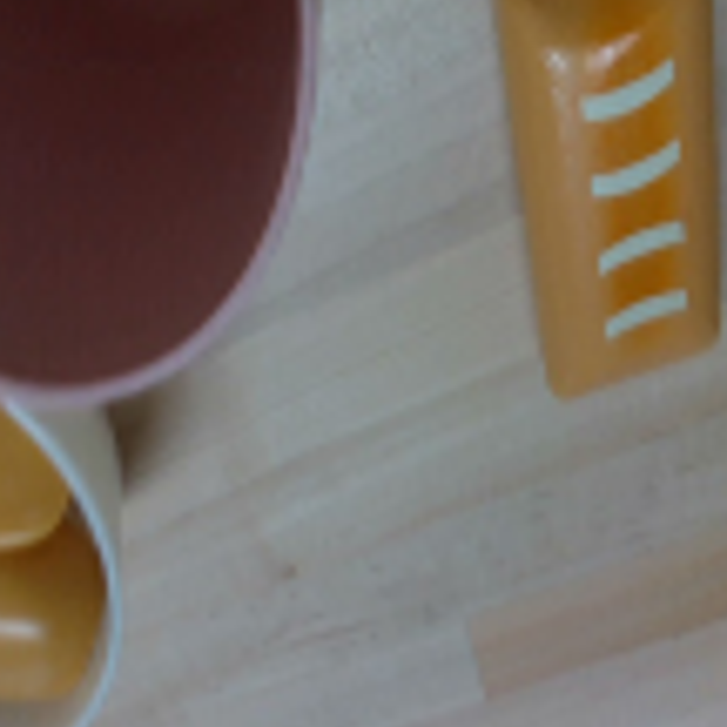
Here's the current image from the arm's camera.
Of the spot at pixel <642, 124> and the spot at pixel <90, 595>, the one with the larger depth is the spot at pixel <90, 595>.
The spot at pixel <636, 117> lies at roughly 7.2 inches from the camera.
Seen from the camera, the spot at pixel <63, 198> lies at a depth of 5.3 inches.
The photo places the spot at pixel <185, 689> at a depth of 11.8 inches.
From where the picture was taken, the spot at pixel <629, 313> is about 8.0 inches away.
